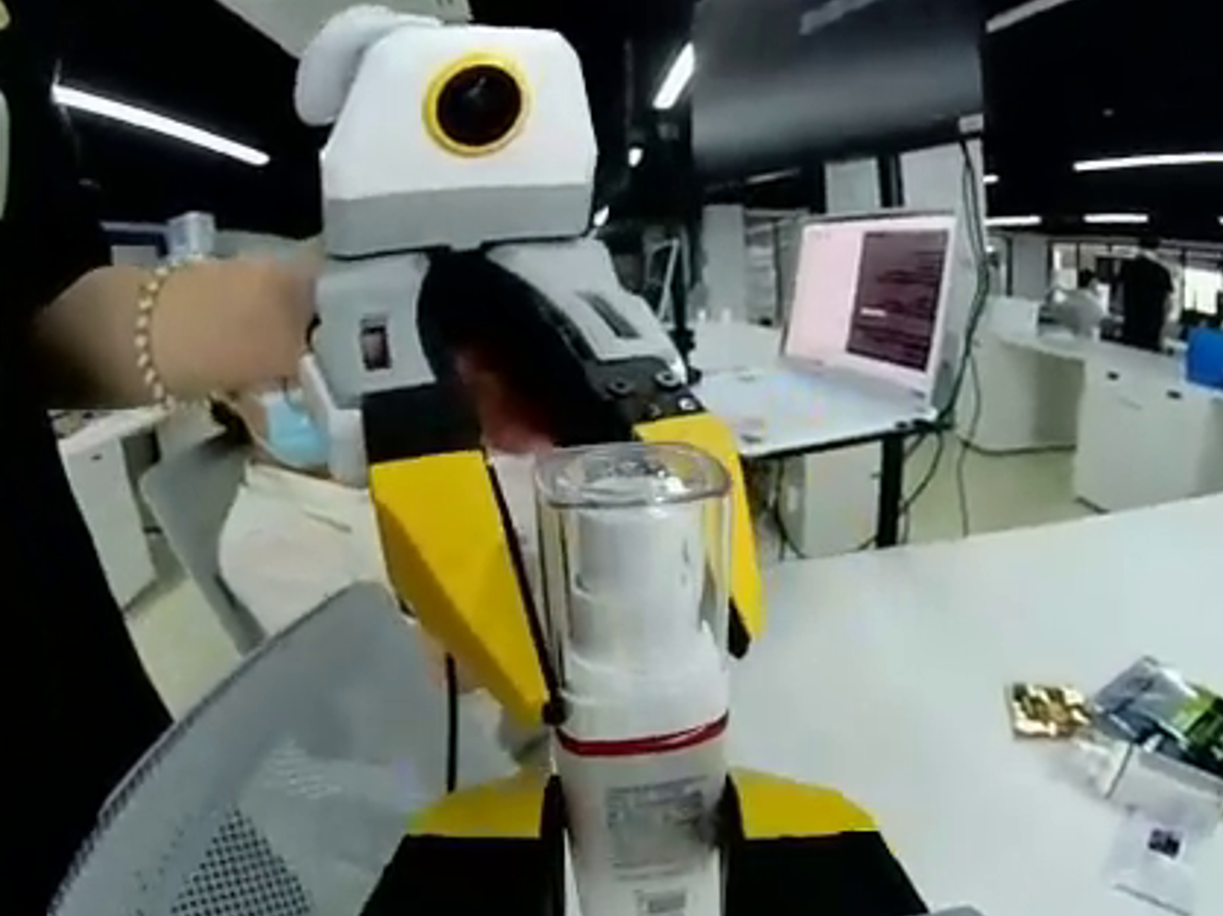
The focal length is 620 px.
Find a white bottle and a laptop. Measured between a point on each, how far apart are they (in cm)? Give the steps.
White bottle: pixel (633, 516), depth ≈ 8.5 cm
Laptop: pixel (852, 373), depth ≈ 76.8 cm
Difference across the image ≈ 32.5 cm
Depth difference = 76.8 - 8.5 = 68.3 cm
Distance = √(difference across the image² + depth difference²) = √(32.5² + 68.3²) = 75.6 cm
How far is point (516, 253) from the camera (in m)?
0.161
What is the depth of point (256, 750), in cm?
18.8
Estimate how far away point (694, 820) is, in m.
0.095
